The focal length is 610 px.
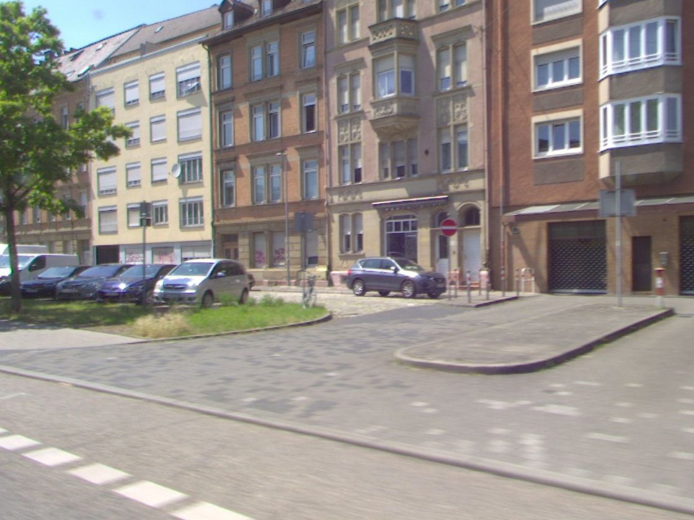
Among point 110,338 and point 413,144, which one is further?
point 413,144

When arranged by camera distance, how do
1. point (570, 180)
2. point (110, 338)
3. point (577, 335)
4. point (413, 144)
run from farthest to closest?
point (413, 144), point (570, 180), point (110, 338), point (577, 335)

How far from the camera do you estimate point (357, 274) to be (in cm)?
2618

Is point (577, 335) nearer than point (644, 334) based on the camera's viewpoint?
Yes

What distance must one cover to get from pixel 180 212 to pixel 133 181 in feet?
18.9

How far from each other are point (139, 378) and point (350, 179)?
2426 centimetres

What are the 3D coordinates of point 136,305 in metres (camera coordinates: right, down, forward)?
(-6.60, 1.40, 19.89)

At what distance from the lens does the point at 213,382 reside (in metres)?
8.32

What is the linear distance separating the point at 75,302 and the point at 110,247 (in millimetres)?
25800

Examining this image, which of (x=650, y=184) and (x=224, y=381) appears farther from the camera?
(x=650, y=184)

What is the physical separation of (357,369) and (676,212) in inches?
616

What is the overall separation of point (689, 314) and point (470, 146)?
13.6 metres

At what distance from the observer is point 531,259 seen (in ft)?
82.1

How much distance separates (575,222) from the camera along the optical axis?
935 inches

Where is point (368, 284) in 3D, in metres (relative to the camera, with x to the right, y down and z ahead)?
(0.96, 1.00, 25.71)

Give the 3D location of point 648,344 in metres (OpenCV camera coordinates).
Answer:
(5.42, 1.46, 10.48)

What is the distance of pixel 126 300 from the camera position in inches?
820

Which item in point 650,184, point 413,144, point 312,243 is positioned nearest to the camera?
point 650,184

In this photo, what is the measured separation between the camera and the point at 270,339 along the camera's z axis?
12555 mm

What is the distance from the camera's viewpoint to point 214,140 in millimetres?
39116

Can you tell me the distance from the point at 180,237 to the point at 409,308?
25089 millimetres

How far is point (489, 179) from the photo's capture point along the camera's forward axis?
86.0ft

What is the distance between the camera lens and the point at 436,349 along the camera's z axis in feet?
31.6
